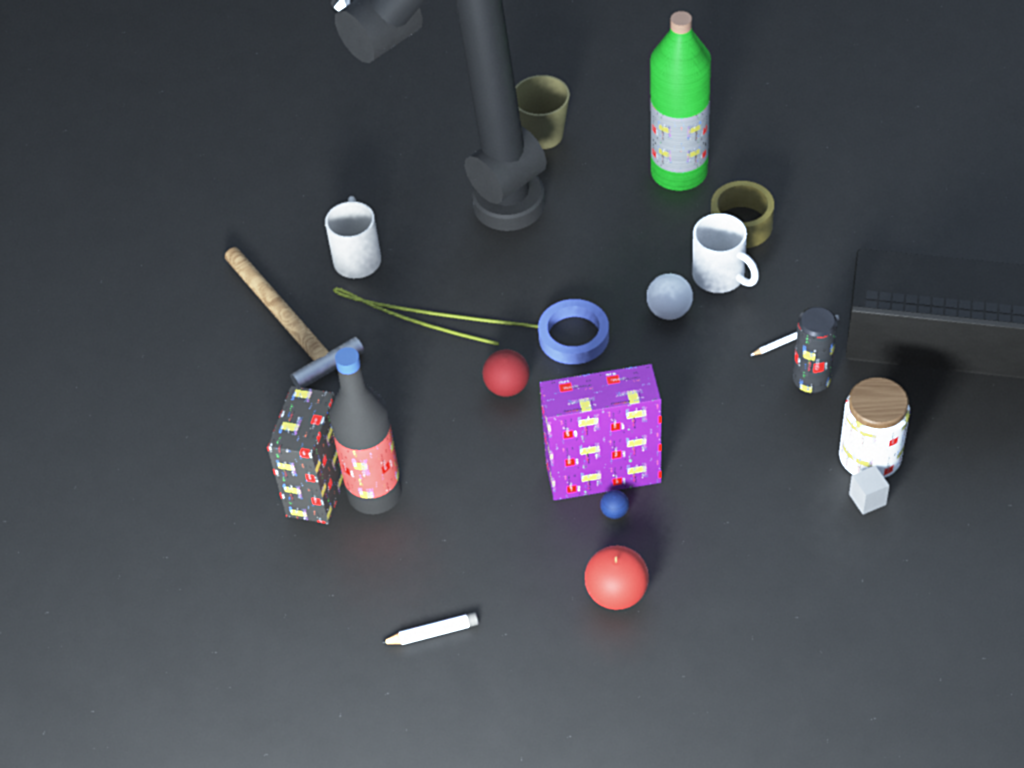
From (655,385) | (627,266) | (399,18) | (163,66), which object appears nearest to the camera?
(655,385)

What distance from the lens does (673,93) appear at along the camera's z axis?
281.2 cm

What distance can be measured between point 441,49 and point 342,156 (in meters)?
0.283

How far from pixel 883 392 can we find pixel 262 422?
87.3 centimetres

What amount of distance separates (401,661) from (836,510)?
2.035 feet

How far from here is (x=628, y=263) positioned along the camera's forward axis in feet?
9.473

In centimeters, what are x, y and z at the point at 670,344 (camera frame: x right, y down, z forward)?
(23.0, -5.7, 278.8)

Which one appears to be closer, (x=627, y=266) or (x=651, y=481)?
(x=651, y=481)

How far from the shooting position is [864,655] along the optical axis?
2.460 m

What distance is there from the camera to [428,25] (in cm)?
323.7

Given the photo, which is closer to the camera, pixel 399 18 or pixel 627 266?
pixel 399 18

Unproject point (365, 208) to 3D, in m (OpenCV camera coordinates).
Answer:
(-0.219, -0.262, 2.870)

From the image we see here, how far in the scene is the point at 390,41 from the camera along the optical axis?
8.816ft

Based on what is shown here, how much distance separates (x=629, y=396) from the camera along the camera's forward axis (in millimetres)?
2497

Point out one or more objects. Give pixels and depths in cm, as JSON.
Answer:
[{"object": "ball", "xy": [614, 504], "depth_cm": 258.2}, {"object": "mug", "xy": [721, 254], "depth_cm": 277.4}]

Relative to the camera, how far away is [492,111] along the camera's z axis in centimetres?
278.0

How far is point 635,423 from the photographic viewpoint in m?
2.523

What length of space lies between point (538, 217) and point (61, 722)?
3.423 ft
